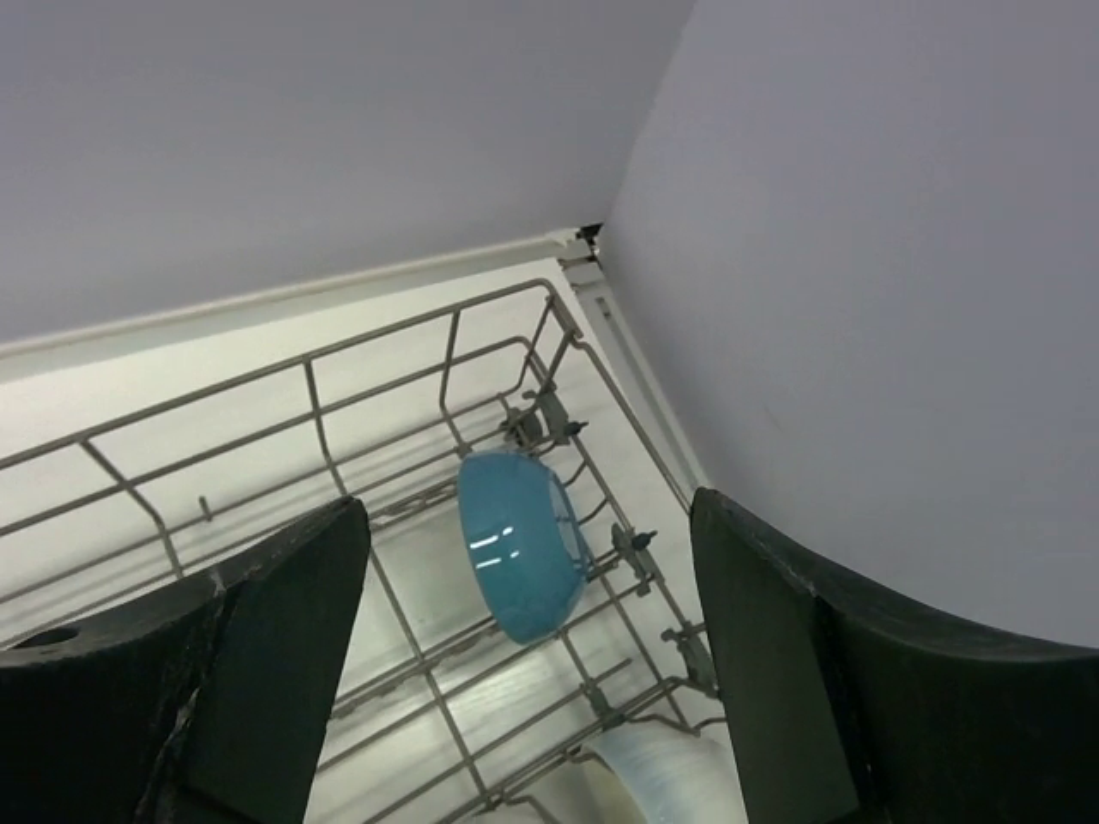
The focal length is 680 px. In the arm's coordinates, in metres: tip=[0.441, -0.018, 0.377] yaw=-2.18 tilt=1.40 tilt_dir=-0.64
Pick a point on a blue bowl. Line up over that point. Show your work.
Blue bowl: pixel (516, 553)
Going straight down, the gripper lands at: (448, 700)
Gap right in the picture ~ 0.024 m
Gap up in the picture ~ 0.056 m
Picture right, in the arm's axes = (cos(yaw), sin(yaw)) = (cos(-2.18), sin(-2.18)) = (-0.572, -0.820)
Picture up, in the arm's axes = (-sin(yaw), cos(yaw)) = (0.820, -0.572)
Move = gap right * picture right + gap up * picture up = 0.024 * (-0.572, -0.820) + 0.056 * (0.820, -0.572) = (0.032, -0.052) m
Goal = tip + move = (0.441, -0.018) + (0.032, -0.052) = (0.473, -0.070) m
Length of the move = sqrt(0.032**2 + (-0.052)**2) = 0.061 m
Lined up to begin with (within 0.02 m)? 0.061 >= 0.02, so no
